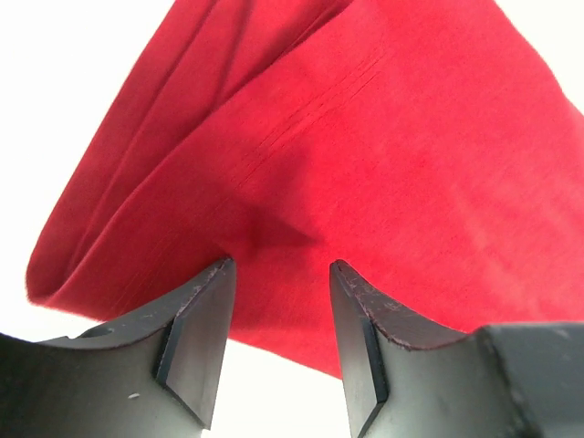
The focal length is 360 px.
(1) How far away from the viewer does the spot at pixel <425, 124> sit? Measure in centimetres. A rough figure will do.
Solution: around 16 centimetres
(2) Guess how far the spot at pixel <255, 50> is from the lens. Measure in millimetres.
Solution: around 130 millimetres
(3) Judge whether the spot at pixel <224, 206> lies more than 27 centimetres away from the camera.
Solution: no
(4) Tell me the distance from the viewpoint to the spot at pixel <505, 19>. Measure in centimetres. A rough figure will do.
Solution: around 16 centimetres
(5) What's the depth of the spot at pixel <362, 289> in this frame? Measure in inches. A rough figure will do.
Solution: around 4 inches
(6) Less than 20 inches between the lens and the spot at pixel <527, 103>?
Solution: yes
